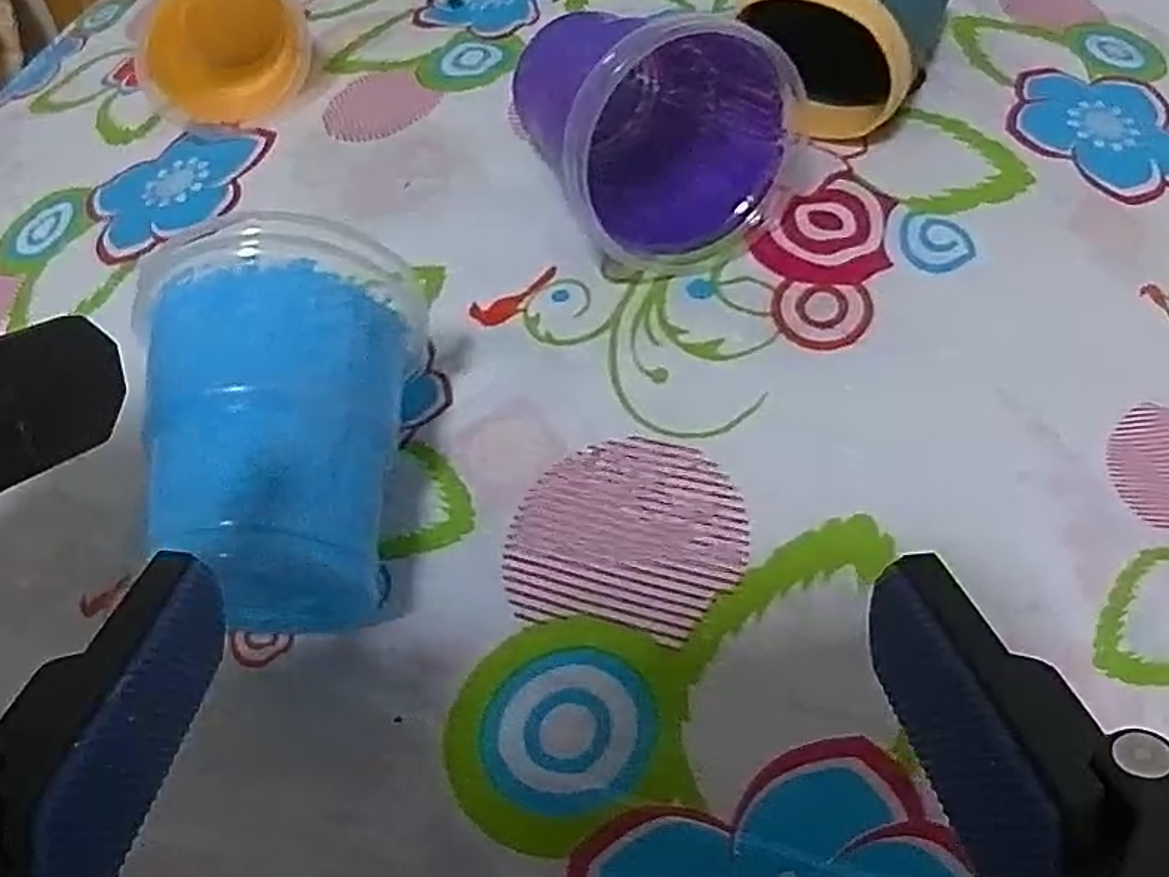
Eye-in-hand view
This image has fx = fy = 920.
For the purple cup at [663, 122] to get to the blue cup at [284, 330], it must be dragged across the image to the left.
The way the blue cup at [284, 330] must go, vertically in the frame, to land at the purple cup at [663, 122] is up.
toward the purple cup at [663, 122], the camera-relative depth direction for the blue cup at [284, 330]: farther
